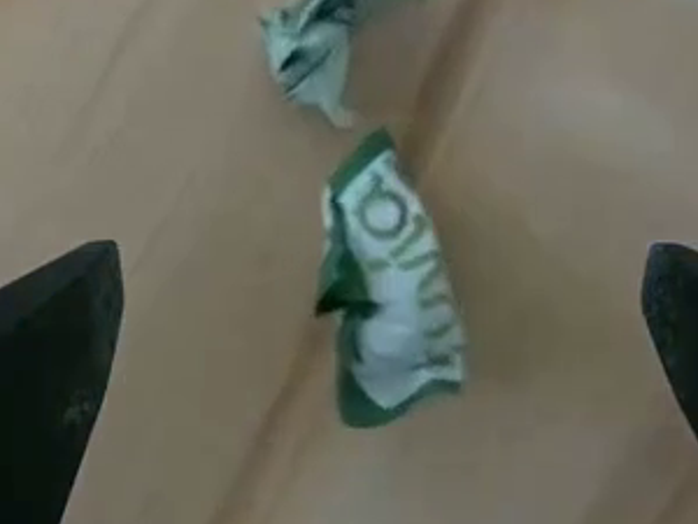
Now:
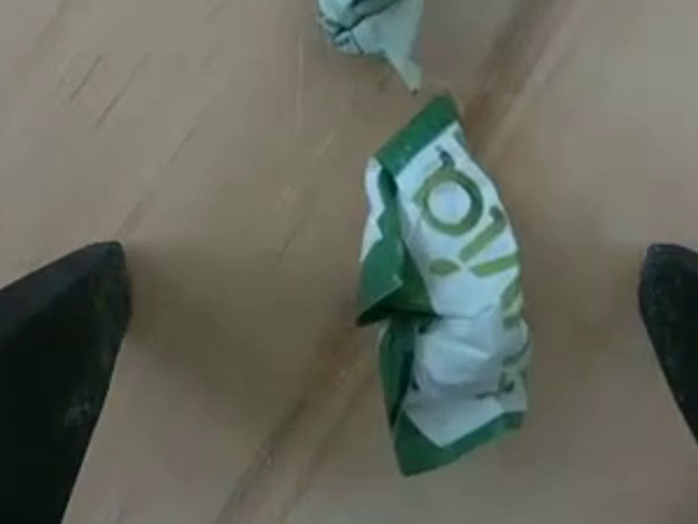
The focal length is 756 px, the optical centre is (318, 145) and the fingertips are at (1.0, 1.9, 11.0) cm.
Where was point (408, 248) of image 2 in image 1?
[351, 252]
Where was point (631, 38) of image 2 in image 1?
[528, 74]
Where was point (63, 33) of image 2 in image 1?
[95, 113]
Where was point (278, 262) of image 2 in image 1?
[261, 271]
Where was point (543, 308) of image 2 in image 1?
[483, 292]
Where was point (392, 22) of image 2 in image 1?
[322, 79]
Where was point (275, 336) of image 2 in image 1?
[263, 331]
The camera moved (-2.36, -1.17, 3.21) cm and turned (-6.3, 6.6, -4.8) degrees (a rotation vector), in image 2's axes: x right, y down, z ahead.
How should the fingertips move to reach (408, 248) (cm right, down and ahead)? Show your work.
Match in image 1: (351, 252)
Lens distortion: small
Without the rotation = (351, 252) rotated by (6.3, -6.6, 4.8) degrees = (258, 167)
Disparity in x = 258 − 408 = -150 px
Pixels from centre = 258 − 318 = -60 px
Depth = (focal length × move right − pixels from centre × move ahead) ÷ disparity = (756 × (-2.36) − (-60) × 3.21) ÷ (-150) = (-1784.16 − (-192.6)) ÷ (-150) = -1591.56 ÷ (-150) = 10.6 cm
Right of the camera = (x − centre x) × depth ÷ focal length = (408 − 318) × 10.6 ÷ 756 = 1.3 cm
Down from the camera = (y − centre y) × depth ÷ focal length = (248 − 145) × 10.6 ÷ 756 = 1.4 cm
Offset = (right, down, depth) − fingertips = (1.3, 1.4, 10.6) − (1.0, 1.9, 11.0) = (0.3, -0.5, -0.4) cm
Between the fingers? yes
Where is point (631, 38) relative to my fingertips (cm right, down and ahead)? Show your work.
Match in image 1: (528, 74)
Lens distortion: small
Without the rotation = (528, 74) rotated by (6.3, -6.6, 4.8) degrees = (448, 6)
Disparity in x = 448 − 631 = -183 px
Pixels from centre = 448 − 318 = 130 px
Depth = (focal length × move right − pixels from centre × move ahead) ÷ disparity = (756 × (-2.36) − 130 × 3.21) ÷ (-183) = (-1784.16 − 417.3) ÷ (-183) = -2201.46 ÷ (-183) = 12.0 cm
Right of the camera = (x − centre x) × depth ÷ focal length = (631 − 318) × 12.0 ÷ 756 = 5.0 cm
Down from the camera = (y − centre y) × depth ÷ focal length = (38 − 145) × 12.0 ÷ 756 = -1.7 cm
Offset = (right, down, depth) − fingertips = (5.0, -1.7, 12.0) − (1.0, 1.9, 11.0) = (4.0, -3.6, 1.0) cm
Between the fingers? no
